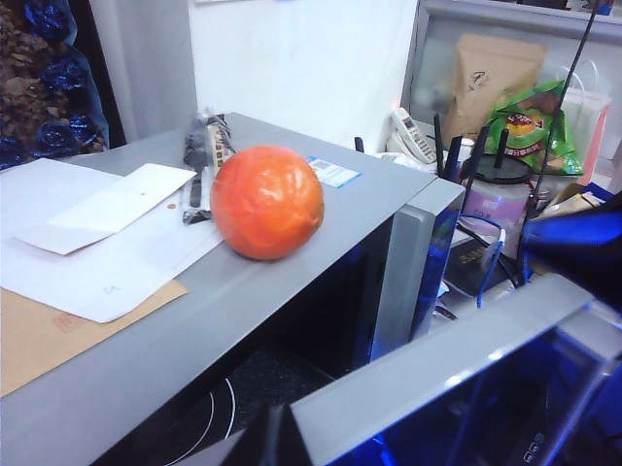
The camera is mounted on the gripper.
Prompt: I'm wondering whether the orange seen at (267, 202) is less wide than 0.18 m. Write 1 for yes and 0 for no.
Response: 1

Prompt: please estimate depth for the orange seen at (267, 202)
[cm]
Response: 26.8 cm.

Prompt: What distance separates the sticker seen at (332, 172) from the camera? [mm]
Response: 439 mm.

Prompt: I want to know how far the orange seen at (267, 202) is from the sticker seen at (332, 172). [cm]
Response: 18.2 cm.

